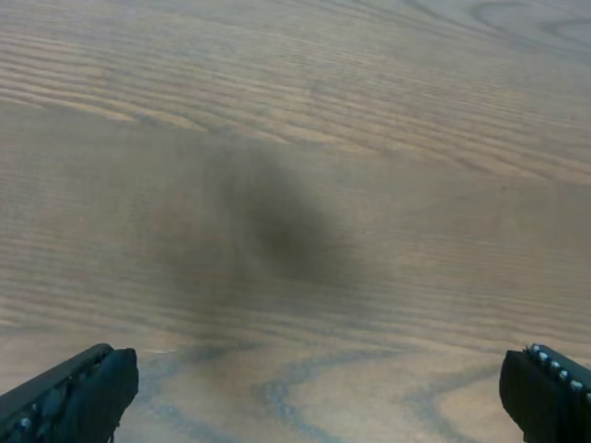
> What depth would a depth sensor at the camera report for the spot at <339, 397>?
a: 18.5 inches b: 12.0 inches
b
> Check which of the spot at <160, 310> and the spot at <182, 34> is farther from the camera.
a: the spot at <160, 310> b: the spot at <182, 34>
b
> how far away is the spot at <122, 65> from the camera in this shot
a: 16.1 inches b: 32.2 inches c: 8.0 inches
a
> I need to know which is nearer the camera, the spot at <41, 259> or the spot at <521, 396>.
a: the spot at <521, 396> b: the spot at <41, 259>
a
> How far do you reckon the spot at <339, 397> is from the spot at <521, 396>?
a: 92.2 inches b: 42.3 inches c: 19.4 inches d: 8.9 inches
d
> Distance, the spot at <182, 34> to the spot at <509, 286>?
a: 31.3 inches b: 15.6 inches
b
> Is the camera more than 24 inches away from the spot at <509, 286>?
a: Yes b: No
b
